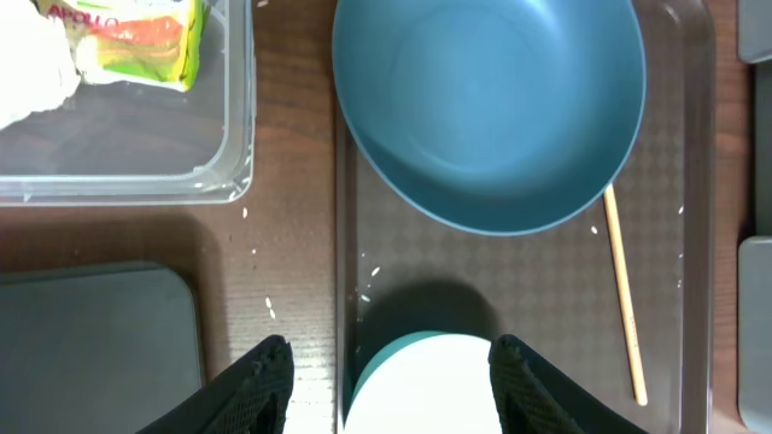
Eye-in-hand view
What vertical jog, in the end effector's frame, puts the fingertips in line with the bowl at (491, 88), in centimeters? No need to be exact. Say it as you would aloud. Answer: up by three centimetres
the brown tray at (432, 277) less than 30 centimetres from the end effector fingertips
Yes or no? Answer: yes
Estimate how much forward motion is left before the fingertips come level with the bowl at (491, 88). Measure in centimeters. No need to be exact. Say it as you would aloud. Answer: twenty-two centimetres
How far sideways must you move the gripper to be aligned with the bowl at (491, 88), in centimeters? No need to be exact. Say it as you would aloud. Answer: right by seven centimetres
